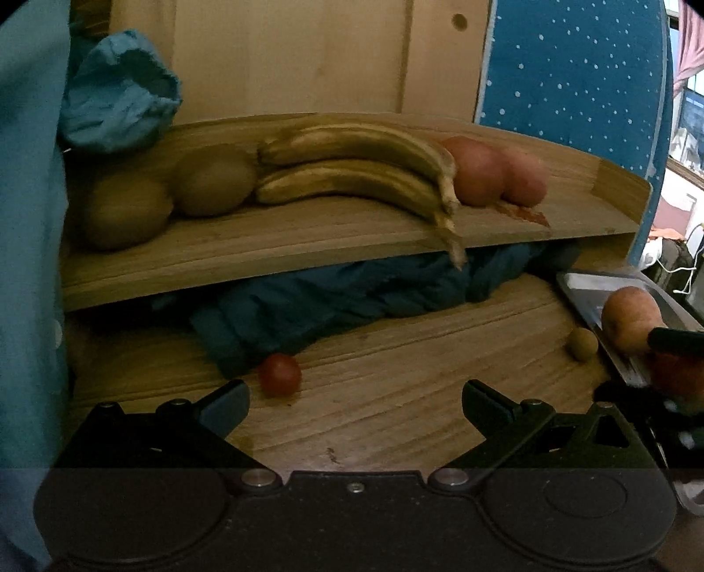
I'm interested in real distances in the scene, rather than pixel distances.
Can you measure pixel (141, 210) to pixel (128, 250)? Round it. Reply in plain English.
~3 centimeters
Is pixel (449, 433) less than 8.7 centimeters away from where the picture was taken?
no
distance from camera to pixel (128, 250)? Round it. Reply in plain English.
Close to 18 centimeters.
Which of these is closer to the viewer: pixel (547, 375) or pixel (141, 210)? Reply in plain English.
It looks like pixel (141, 210) is nearer.
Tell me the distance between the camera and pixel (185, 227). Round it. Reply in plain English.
Somewhere near 20 centimeters.
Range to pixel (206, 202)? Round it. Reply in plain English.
It's about 20 centimeters away.
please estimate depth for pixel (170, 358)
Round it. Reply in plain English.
20 centimeters.
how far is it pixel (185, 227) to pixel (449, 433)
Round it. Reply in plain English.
Roughly 22 centimeters.
